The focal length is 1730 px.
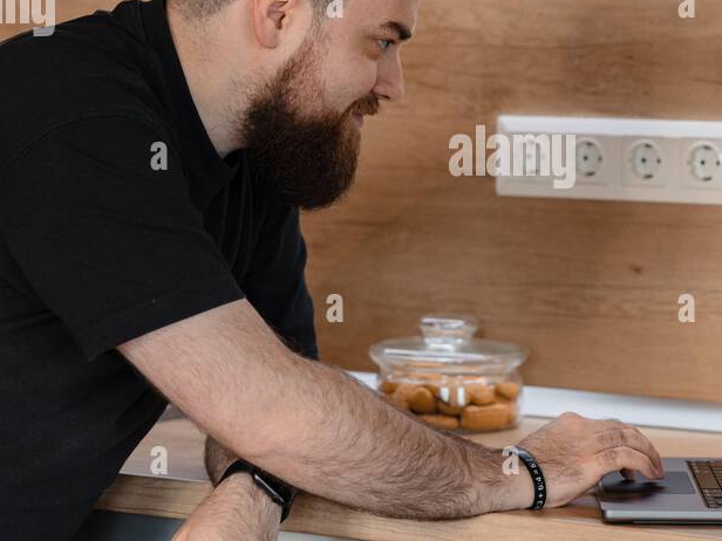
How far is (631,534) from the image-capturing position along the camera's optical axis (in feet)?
4.87

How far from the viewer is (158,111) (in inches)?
59.2

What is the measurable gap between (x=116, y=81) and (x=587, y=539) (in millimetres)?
561

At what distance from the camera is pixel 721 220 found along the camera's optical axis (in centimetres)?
197

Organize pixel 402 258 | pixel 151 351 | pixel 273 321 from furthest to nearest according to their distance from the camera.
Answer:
1. pixel 402 258
2. pixel 273 321
3. pixel 151 351

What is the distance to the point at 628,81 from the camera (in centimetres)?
200

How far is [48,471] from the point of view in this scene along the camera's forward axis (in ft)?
5.05

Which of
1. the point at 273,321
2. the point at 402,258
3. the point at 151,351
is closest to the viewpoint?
the point at 151,351

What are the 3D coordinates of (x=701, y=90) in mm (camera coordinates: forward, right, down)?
(1963, 392, -207)

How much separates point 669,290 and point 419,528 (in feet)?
1.91

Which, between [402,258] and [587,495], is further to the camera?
[402,258]

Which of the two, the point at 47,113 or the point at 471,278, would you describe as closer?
the point at 47,113

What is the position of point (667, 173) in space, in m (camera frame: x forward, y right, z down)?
(1.99, 0.36, -0.11)

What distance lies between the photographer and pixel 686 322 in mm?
1995

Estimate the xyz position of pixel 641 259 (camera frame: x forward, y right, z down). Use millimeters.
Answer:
(2019, 331, -13)

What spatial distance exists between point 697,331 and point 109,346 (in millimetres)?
872

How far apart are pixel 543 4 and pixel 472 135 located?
18 cm

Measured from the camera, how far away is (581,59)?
203 centimetres

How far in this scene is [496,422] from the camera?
1910 mm

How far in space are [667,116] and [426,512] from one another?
2.21ft

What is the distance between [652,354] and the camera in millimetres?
2017

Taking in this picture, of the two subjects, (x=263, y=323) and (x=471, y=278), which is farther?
(x=471, y=278)

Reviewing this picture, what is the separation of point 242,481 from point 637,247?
67 cm
